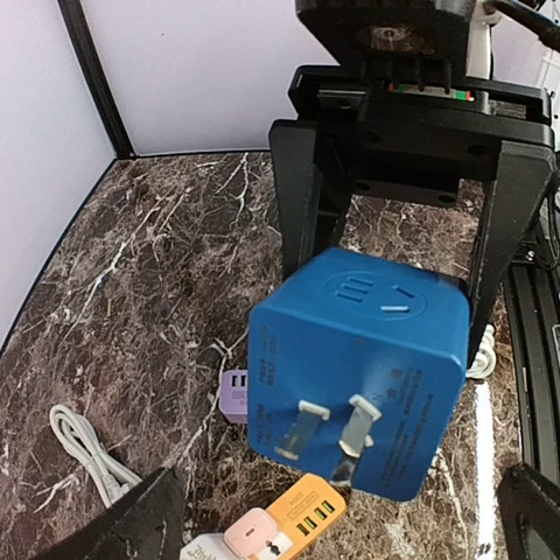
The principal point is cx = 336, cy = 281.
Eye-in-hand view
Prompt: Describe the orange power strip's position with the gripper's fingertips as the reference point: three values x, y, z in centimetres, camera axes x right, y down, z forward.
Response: (-2.9, 14.6, 22.2)

